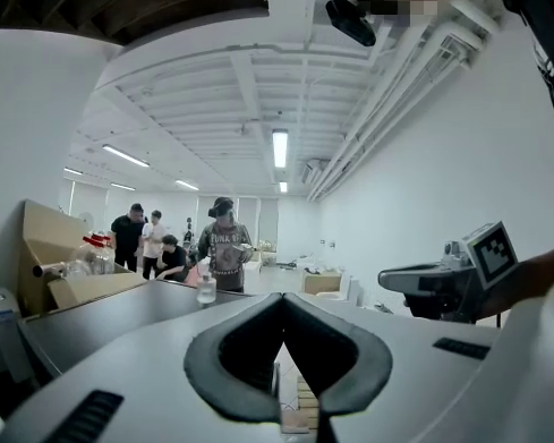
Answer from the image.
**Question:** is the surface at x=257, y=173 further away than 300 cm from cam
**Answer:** Yes

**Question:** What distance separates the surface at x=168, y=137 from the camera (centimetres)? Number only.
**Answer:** 253

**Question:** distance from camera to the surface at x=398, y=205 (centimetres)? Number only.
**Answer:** 164

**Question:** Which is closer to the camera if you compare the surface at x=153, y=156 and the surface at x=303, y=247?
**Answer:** surface at x=153, y=156

